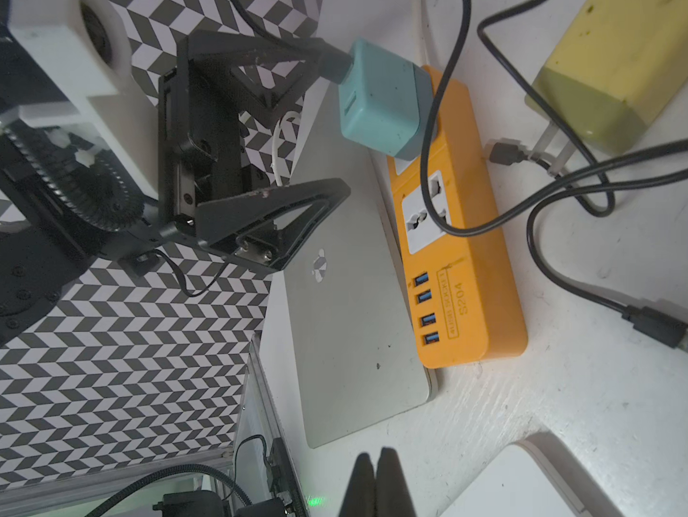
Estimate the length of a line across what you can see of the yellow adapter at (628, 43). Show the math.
True size: about 4.7 cm
Endpoints: (582, 7), (681, 85)
Apparent size = sqrt((681 - 582)^2 + (85 - 7)^2) = 126 px
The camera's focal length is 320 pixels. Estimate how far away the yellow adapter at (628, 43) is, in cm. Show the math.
Depth = focal length * true size / apparent size = 320 * 4.7 / 126 = 11.9 cm
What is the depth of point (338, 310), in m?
0.291
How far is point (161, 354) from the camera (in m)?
0.591
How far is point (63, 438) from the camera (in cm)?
59.8
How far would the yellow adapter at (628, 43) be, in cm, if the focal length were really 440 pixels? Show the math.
Depth = focal length * true size / apparent size = 440 * 4.7 / 126 = 16.4 cm
